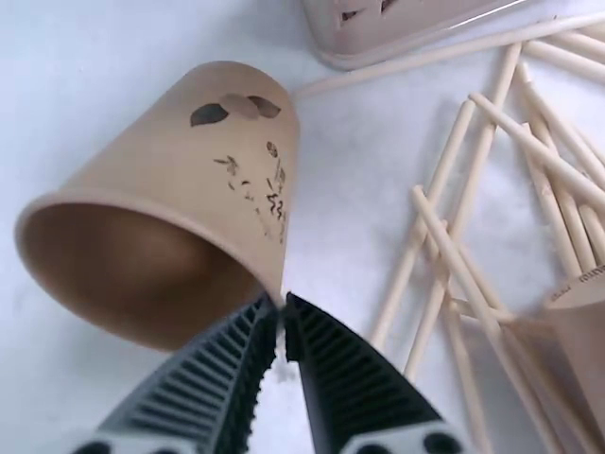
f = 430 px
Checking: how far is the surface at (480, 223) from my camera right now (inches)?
Approx. 6.9in

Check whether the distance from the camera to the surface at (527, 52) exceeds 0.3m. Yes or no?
No

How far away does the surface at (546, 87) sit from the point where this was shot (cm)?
Approx. 18.0cm

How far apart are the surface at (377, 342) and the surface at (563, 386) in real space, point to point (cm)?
Approx. 6.9cm

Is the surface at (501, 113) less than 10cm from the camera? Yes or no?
No

